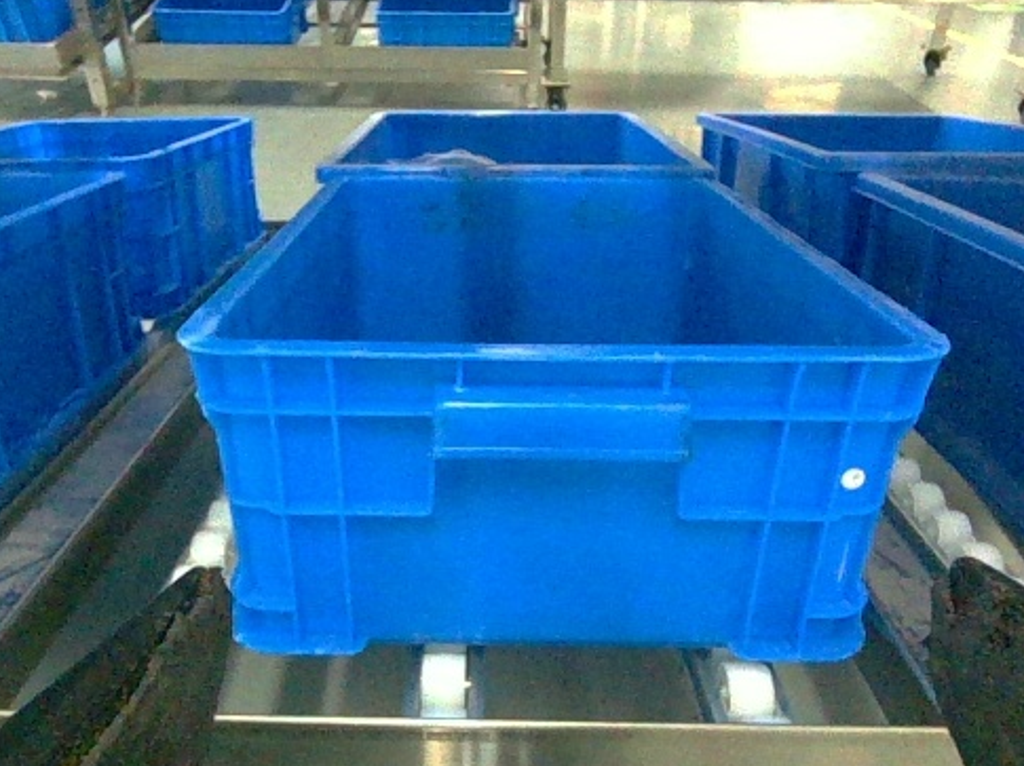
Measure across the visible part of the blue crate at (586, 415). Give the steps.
Actual size ≈ 29.3 cm
Edges: (204, 411), (912, 420)
Size in pixels = √((912 - 204)² + (420 - 411)²) = 708 px
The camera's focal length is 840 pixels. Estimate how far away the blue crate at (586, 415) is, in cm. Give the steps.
Depth = focal length · actual size / size in pixels = 840 · 29.3 / 708 = 34.8 cm
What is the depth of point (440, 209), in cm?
72.4
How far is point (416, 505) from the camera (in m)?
0.367
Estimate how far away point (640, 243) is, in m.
0.736
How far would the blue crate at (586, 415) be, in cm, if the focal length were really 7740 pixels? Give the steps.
Depth = focal length · actual size / size in pixels = 7740 · 29.3 / 708 = 320.3 cm
